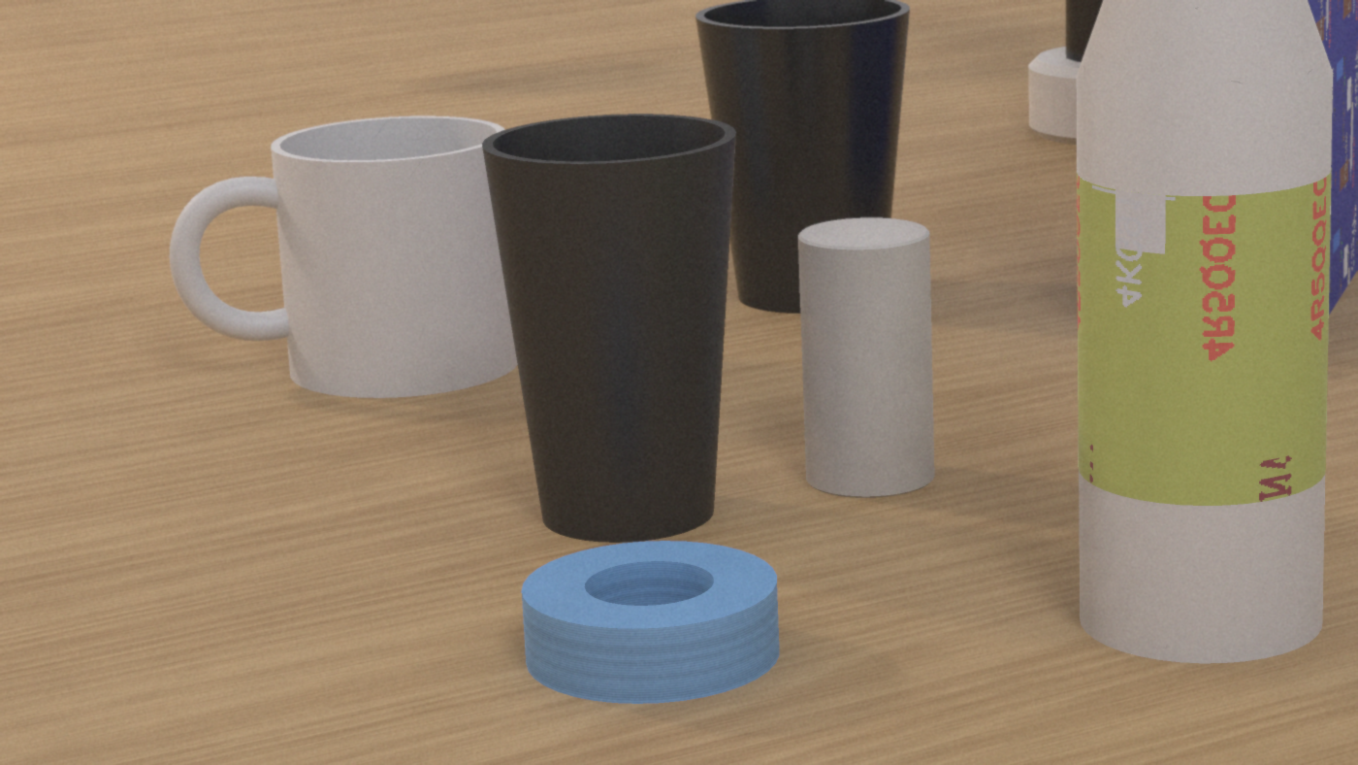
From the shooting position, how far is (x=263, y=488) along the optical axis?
2.825 feet

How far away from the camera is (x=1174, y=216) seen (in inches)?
26.24

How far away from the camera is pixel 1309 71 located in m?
0.665

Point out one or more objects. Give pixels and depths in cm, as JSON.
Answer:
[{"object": "mug", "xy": [371, 257], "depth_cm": 93.7}]

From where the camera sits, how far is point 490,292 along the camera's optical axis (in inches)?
37.73

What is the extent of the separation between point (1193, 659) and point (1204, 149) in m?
0.125

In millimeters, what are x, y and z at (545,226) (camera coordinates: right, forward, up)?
(-36, 771, 42)

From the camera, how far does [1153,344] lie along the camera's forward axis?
0.677 metres

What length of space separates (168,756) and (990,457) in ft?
0.959

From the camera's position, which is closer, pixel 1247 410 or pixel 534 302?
pixel 1247 410

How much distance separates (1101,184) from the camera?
0.678m

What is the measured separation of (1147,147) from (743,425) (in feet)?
0.858

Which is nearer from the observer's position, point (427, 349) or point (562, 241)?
point (562, 241)

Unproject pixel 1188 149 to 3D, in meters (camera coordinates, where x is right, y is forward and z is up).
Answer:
(0.117, 0.661, 0.054)

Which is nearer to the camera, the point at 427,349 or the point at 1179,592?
the point at 1179,592

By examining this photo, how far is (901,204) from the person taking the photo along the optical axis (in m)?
1.198

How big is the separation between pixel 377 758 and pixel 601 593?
86mm

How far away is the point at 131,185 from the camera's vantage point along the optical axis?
130.5 centimetres
